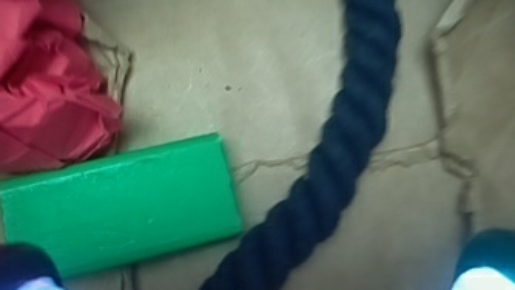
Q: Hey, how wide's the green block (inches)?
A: 1.2 in or so.
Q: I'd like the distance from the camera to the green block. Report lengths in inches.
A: 5.4 in or so.
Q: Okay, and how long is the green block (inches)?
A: Best guess, 2.4 in.
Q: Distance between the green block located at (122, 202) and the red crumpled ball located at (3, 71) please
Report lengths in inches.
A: Looks like 1.8 in.
